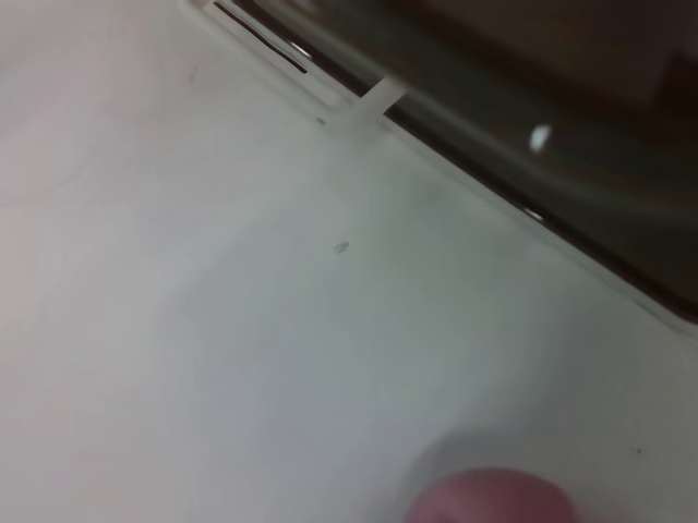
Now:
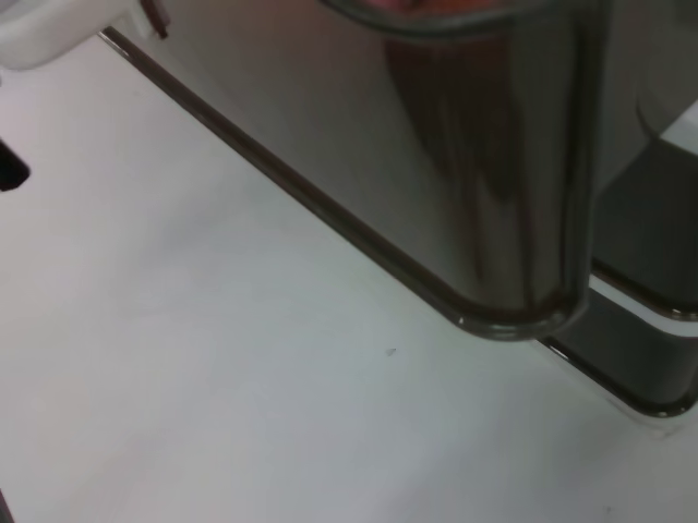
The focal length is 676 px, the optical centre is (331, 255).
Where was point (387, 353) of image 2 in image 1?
[338, 249]
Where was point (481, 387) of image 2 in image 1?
[464, 290]
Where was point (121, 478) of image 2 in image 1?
out of view
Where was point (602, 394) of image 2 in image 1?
[629, 296]
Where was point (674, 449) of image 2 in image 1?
out of view
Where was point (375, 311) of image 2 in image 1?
[321, 193]
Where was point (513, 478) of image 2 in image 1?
[508, 411]
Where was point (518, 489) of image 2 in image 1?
[516, 425]
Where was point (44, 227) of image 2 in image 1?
out of view
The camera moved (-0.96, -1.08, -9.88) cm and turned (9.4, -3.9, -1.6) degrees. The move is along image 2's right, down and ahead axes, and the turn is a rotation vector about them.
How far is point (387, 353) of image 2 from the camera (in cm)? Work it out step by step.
In image 1: (338, 249)
Lens distortion: small
Corrected for the turn = (338, 249) rotated by (-9.4, 3.9, 1.6) degrees = (383, 362)
Shift in y = 362 - 353 = 9 px, too small to triangulate
Depth ≈ 36.5 cm
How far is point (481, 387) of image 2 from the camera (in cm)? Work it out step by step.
In image 1: (464, 290)
Lens distortion: small
Corrected for the turn = (464, 290) rotated by (-9.4, 3.9, 1.6) degrees = (514, 409)
Shift in x = 514 - 481 = 33 px
Pixels from centre = 514 - 331 = 183 px
Depth = (focal length · move right - pixels from centre · move ahead) / shift = (676 · (-0.96) - 183 · (-9.88)) / 33 = (-648.96 - (-1808.04)) / 33 = 1159.08 / 33 = 35.1 cm
